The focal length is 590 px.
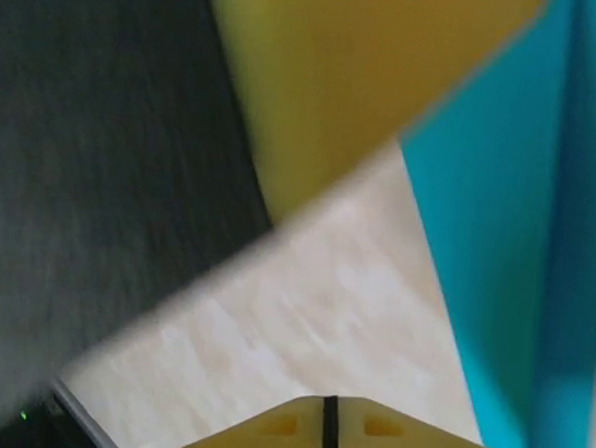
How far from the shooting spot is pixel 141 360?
0.255 meters

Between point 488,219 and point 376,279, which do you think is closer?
point 488,219

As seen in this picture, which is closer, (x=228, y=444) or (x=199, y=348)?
(x=228, y=444)

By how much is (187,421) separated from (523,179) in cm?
17.9

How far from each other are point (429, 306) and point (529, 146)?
0.042 meters

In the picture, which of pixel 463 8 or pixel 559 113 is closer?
pixel 463 8

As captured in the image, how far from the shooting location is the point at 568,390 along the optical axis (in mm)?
103

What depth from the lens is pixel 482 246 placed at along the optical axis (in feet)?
0.358

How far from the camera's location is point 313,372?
6.36 inches

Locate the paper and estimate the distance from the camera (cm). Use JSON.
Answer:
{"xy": [524, 212], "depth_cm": 10.1}

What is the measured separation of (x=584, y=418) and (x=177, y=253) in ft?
0.291

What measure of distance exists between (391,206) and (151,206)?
3.41 inches

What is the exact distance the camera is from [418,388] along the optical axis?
13.2 cm

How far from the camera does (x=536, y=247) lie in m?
0.101

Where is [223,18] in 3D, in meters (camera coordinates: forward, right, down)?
(0.040, -0.005, -0.014)

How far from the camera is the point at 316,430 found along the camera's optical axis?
0.255 ft

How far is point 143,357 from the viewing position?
0.828 feet

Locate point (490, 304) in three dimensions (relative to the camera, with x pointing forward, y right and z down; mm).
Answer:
(111, 37, 15)
